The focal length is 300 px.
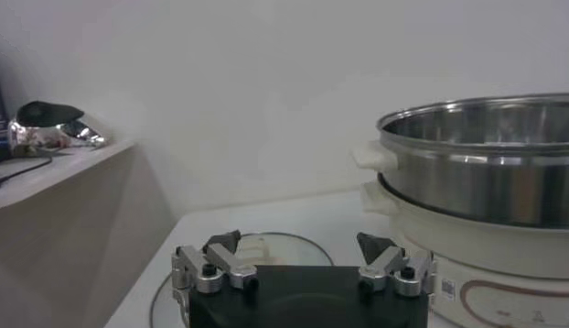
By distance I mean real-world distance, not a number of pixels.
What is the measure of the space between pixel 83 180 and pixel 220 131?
0.369 metres

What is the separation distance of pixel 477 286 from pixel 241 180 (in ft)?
1.791

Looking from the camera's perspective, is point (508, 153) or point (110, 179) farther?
point (110, 179)

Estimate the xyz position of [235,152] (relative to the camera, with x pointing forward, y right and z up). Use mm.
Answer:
(726, -117, 27)

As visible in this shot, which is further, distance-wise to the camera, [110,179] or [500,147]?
[110,179]

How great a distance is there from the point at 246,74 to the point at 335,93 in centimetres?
20.4

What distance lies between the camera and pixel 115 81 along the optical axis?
2.227 feet

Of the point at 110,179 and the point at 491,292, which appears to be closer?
the point at 491,292

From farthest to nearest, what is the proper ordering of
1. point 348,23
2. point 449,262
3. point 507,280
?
1. point 348,23
2. point 449,262
3. point 507,280

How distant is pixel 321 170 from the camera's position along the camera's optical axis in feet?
2.416

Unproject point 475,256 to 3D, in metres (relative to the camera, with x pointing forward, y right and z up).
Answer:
(0.288, 0.186, -0.090)

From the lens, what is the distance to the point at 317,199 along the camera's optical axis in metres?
0.727

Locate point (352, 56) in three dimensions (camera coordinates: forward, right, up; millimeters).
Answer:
(658, 150, 236)

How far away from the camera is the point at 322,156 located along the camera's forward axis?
0.725m

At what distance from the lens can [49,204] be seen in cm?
77.0

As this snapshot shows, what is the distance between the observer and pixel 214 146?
2.367ft

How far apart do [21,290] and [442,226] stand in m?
1.100

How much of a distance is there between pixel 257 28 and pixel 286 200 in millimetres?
397

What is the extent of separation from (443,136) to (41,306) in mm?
1129

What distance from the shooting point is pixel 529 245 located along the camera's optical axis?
25.5cm

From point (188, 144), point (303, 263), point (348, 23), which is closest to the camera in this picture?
point (303, 263)

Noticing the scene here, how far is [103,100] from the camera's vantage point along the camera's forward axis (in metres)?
0.692

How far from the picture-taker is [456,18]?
0.631 meters
